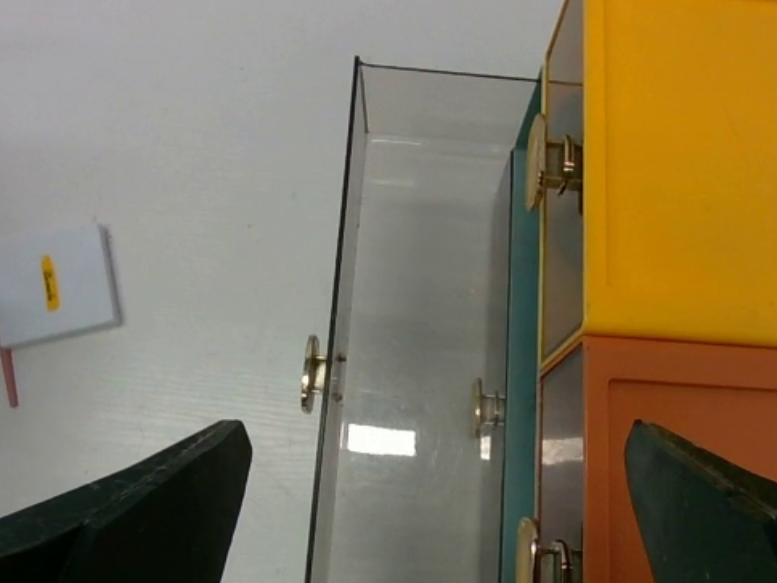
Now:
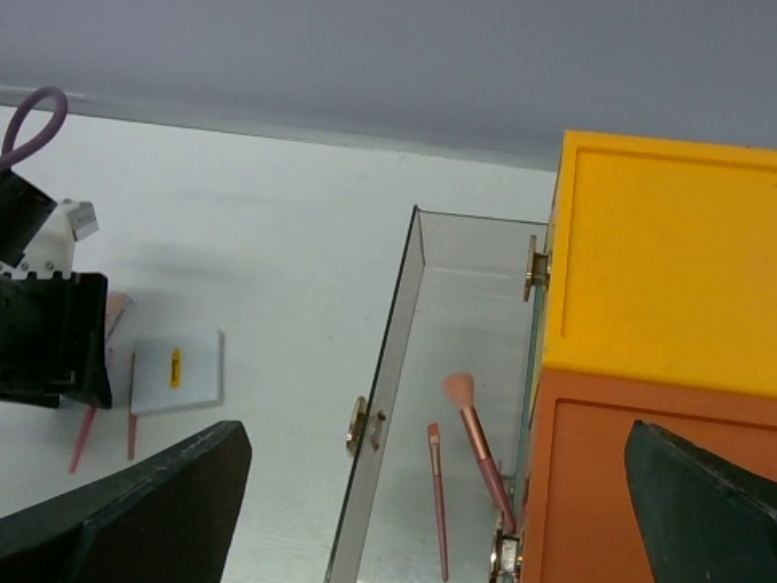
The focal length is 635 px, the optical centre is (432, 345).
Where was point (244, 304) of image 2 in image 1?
[127, 186]
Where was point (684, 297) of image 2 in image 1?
[763, 215]
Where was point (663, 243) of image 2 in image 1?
[732, 131]
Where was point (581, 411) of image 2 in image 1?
[642, 394]
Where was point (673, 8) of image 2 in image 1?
out of view
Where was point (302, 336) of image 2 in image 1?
[212, 226]
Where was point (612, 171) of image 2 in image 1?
[656, 15]
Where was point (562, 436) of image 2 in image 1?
[620, 431]
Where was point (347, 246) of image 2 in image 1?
[253, 97]
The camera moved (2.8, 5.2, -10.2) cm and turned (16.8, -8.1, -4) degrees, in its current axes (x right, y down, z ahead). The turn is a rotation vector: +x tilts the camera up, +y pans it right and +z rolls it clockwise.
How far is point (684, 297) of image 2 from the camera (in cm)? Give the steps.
Same point in image 1: (763, 215)
Lens distortion: small
Without the rotation = (763, 215) rotated by (-16.8, 8.1, 4) degrees = (885, 429)
Disparity in x = 885 - 684 = 201 px
Pixels from centre = 885 - 432 = 453 px
Depth = (focal length * move right - pixels from centre * move ahead) / disparity = (635 * 2.8 - 453 * (-10.2)) / 201 = (1778 - (-4620.6)) / 201 = 6398.6 / 201 = 31.8 cm
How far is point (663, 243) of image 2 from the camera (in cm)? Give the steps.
Same point in image 1: (732, 131)
Lens distortion: small
Without the rotation = (732, 131) rotated by (-16.8, 8.1, 4) degrees = (840, 341)
Disparity in x = 840 - 663 = 177 px
Pixels from centre = 840 - 432 = 408 px
Depth = (focal length * move right - pixels from centre * move ahead) / disparity = (635 * 2.8 - 408 * (-10.2)) / 177 = (1778 - (-4161.6)) / 177 = 5939.6 / 177 = 33.6 cm
